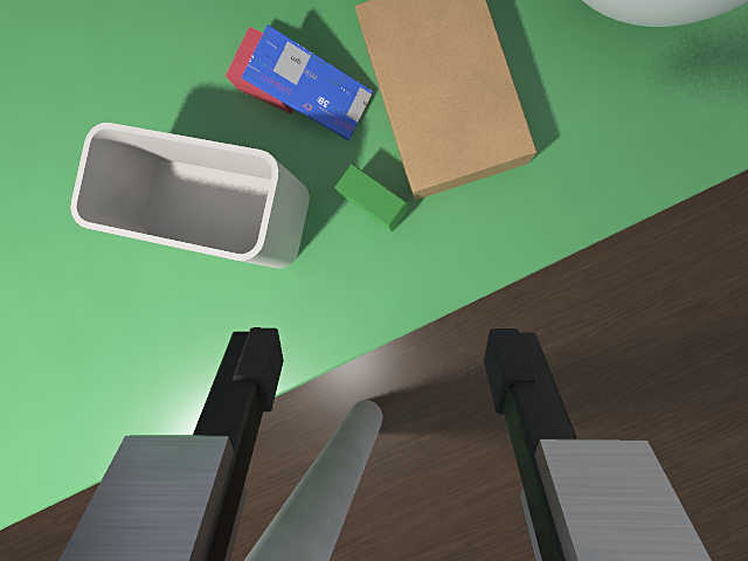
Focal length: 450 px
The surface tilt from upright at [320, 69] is 66 degrees.
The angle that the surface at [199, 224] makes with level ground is 0 degrees.
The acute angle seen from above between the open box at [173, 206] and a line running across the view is 12 degrees.
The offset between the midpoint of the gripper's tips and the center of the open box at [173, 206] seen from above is 196 mm.
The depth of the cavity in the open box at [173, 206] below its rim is 78 mm.
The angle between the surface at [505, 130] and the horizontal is 0 degrees.
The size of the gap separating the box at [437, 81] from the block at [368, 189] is 9 mm.
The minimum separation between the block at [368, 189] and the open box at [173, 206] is 29 mm.
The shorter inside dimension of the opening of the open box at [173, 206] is 71 mm.
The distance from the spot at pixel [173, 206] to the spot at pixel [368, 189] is 186 mm.
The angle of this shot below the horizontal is 83 degrees.
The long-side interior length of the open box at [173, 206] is 145 mm.
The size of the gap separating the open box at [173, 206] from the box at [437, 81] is 87 mm.
